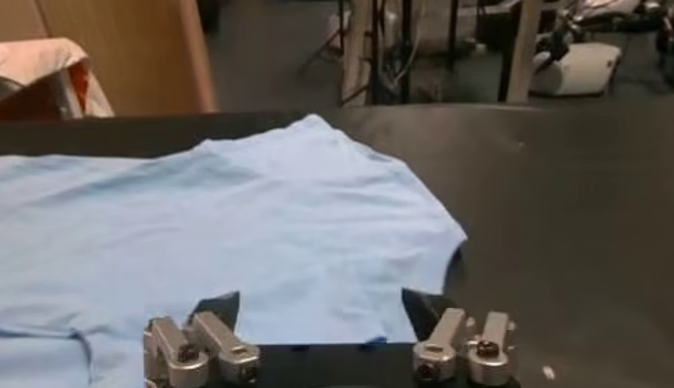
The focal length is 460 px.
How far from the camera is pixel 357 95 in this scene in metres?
2.527

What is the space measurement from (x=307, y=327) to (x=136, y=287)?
0.135 meters

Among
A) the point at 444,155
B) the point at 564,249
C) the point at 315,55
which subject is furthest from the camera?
the point at 315,55

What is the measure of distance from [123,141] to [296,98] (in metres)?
2.449

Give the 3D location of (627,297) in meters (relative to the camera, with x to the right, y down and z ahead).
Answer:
(0.186, 0.067, 0.306)

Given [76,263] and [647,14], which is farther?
[647,14]

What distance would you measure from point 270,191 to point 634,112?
1.393ft

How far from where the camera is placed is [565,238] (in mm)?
358

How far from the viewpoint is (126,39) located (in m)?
1.781

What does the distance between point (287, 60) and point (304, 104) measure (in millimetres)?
994

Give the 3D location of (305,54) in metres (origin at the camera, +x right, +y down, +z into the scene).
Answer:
(-0.262, -1.151, 3.751)

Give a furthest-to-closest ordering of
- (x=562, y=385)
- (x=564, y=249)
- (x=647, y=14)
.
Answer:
1. (x=647, y=14)
2. (x=564, y=249)
3. (x=562, y=385)

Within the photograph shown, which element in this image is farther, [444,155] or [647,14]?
[647,14]

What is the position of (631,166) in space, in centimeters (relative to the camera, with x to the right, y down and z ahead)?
(27.3, -2.6, 44.2)

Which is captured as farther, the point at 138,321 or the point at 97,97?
the point at 97,97

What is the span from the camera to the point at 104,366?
0.867ft

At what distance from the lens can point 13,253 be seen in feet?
1.192

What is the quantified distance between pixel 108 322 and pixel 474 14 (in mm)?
3713

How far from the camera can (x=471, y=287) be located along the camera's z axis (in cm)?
31.7

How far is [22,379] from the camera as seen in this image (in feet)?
0.849

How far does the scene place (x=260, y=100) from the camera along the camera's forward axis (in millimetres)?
2981

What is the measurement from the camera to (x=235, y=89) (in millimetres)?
3180

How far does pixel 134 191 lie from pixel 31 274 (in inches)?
5.09
